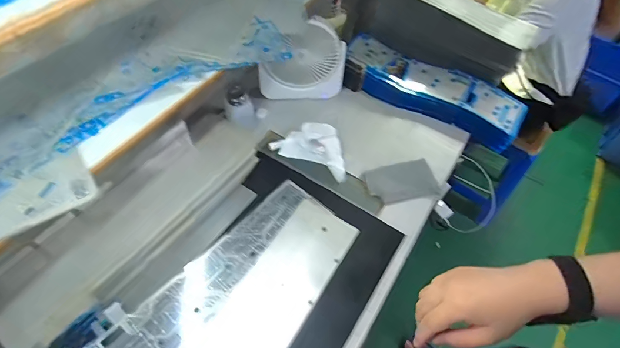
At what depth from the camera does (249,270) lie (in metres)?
0.595

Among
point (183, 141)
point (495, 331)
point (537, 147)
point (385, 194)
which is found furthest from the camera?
point (537, 147)

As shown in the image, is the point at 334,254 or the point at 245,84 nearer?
the point at 334,254

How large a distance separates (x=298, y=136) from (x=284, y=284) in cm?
32.1

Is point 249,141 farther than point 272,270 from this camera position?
Yes

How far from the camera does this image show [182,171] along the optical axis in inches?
25.10

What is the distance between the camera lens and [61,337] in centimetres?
44.2

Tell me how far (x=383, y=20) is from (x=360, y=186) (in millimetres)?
495

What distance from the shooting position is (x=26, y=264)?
51.0cm

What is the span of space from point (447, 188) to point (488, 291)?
32.27 inches

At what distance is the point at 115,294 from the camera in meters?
0.515

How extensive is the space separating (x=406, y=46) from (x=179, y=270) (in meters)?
0.806

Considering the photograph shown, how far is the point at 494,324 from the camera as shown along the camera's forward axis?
36.3cm

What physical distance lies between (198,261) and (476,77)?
0.779 metres

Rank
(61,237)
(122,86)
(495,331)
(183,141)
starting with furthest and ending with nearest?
1. (183,141)
2. (61,237)
3. (122,86)
4. (495,331)

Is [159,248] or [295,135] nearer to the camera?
[159,248]

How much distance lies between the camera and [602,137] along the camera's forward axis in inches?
85.31

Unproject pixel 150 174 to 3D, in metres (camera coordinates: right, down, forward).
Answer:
(-0.287, 0.001, 0.613)

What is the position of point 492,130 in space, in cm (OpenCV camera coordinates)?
(43.6, -10.5, 81.7)

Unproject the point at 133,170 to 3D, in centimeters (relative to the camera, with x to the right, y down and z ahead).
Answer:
(-30.9, -0.7, 60.0)

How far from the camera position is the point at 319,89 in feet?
2.692

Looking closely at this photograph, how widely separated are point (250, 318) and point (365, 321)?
18.9cm

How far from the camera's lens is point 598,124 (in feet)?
7.308
